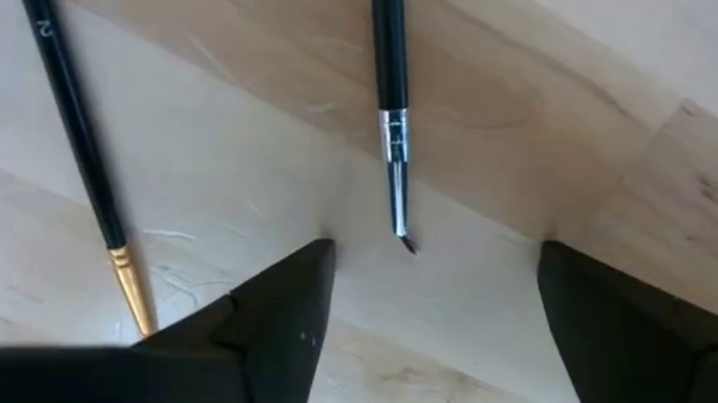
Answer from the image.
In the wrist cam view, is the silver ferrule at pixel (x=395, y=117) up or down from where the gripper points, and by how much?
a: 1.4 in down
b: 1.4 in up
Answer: b: 1.4 in up
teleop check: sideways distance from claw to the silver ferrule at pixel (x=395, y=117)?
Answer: 0.4 in to the left
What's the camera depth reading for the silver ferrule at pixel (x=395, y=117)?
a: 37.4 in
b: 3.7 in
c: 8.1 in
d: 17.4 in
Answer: b: 3.7 in
